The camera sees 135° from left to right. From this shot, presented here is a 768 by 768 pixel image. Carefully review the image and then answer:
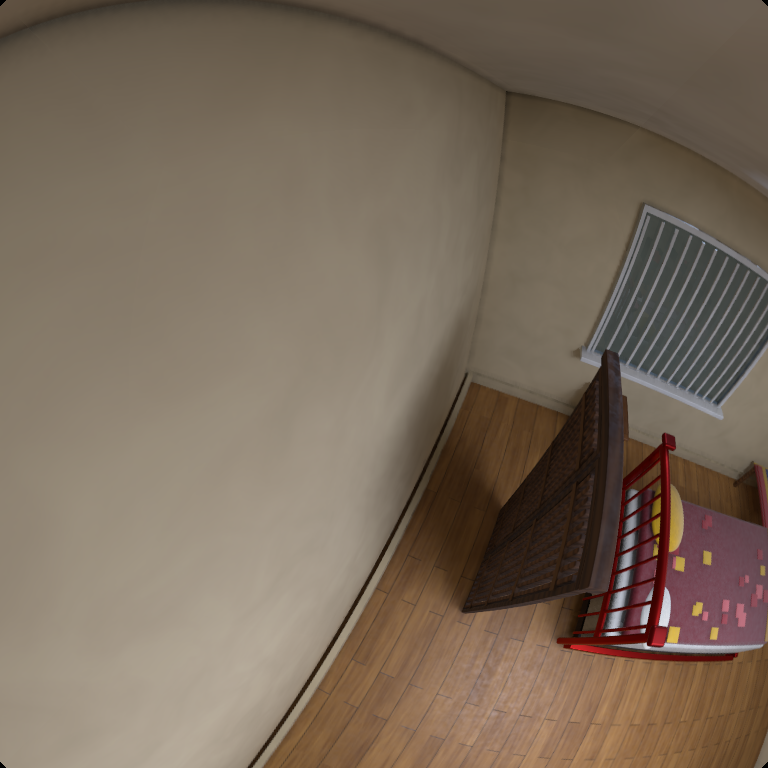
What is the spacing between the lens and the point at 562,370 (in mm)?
2967

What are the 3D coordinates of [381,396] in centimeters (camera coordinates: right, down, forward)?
(-0.9, 4.3, 112.3)

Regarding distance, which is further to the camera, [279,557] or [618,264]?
[618,264]

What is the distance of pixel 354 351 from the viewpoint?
809 millimetres

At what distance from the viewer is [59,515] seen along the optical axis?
21.0 cm

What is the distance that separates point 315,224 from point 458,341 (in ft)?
6.641

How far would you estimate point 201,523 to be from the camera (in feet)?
1.491

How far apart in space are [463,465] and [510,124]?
114.99 inches

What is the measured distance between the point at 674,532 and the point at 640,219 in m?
2.303

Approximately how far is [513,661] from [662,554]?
4.729 feet

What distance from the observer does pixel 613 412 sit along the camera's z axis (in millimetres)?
969

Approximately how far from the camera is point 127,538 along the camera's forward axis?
0.310 m

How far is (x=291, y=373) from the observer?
1.930 ft

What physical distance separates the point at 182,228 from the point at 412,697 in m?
2.880

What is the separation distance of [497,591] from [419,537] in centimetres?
113.0

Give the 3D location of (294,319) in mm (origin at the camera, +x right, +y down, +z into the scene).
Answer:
(-155, -112, 543)

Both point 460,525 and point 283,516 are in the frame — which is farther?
point 460,525

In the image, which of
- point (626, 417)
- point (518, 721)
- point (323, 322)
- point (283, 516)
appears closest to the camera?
point (323, 322)

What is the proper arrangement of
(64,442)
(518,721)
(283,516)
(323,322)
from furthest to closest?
(518,721) > (283,516) > (323,322) > (64,442)

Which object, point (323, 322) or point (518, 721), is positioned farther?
point (518, 721)

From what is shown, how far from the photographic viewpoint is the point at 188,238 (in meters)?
0.297

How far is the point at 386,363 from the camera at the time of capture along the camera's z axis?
1.060 meters

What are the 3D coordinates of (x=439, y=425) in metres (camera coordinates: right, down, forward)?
(0.519, 0.388, 2.993)
